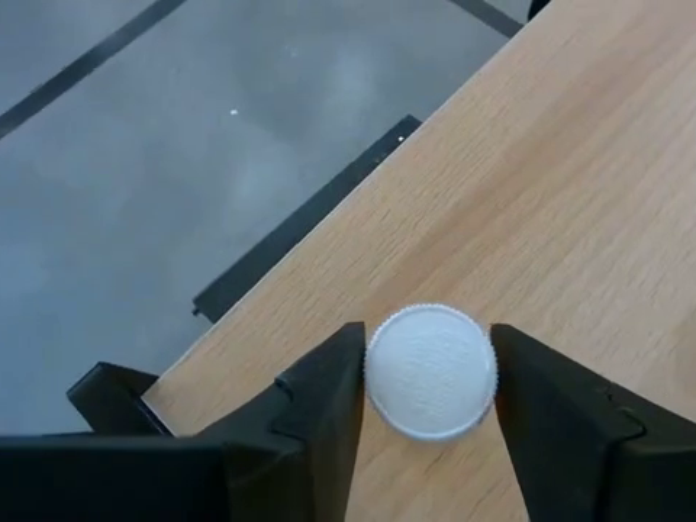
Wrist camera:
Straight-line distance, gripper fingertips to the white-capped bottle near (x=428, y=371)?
23 mm
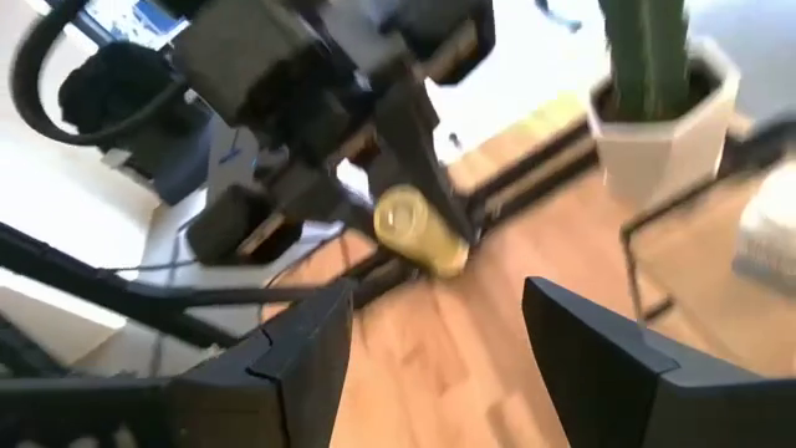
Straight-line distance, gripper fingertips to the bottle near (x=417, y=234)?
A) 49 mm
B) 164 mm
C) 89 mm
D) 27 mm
C
